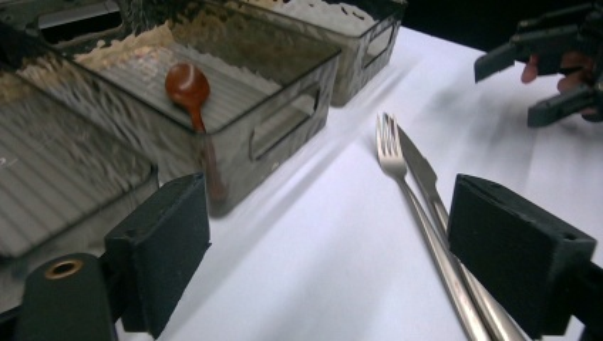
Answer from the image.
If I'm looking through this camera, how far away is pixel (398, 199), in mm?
Roughly 248 millimetres.
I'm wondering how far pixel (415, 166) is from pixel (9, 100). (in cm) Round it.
It's about 37 centimetres.
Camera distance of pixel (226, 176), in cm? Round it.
It's roughly 20 centimetres from the lens.
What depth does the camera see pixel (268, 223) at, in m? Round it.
Looks like 0.22 metres.
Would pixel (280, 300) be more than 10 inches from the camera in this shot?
no
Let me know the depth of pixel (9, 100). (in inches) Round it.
I'd estimate 11 inches.
